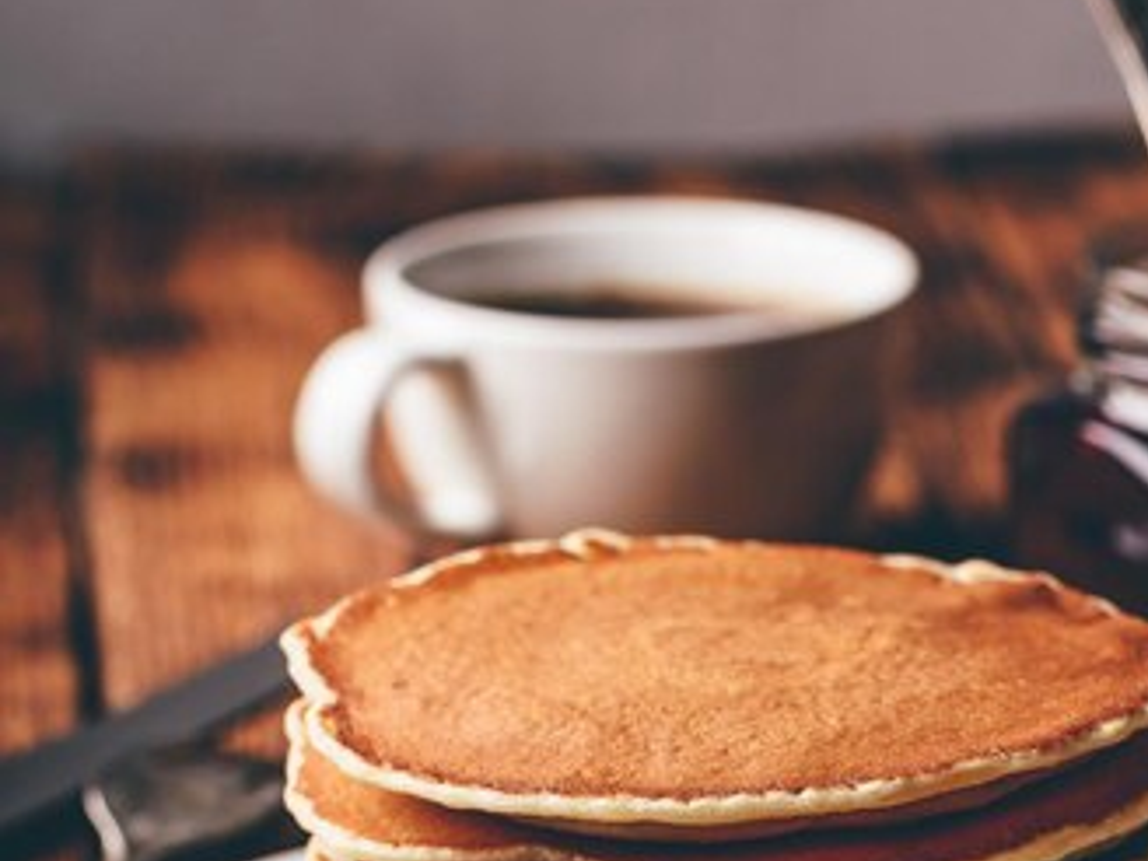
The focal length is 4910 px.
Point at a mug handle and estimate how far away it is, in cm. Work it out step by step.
Location: (355, 432)
Edges: (327, 348), (439, 533)
Apparent span = sqrt((439 - 327)^2 + (533 - 348)^2) = 216 px
Physical span: about 4.4 cm
Distance from the camera = focal length * physical span / apparent span = 4910 * 4.4 / 216 = 100.0 cm
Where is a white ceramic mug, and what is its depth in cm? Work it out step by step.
Location: (610, 376)
Edges: (302, 404), (883, 341)
Apparent span = sqrt((883 - 302)^2 + (404 - 341)^2) = 584 px
Physical span: about 11.9 cm
Distance from the camera = focal length * physical span / apparent span = 4910 * 11.9 / 584 = 100.0 cm
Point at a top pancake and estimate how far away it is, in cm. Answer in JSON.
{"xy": [719, 677], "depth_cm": 71.2}
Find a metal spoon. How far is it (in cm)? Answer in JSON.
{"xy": [1132, 12], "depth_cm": 94.3}
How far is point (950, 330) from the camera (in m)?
1.203
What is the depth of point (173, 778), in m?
0.868
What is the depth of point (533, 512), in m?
1.002
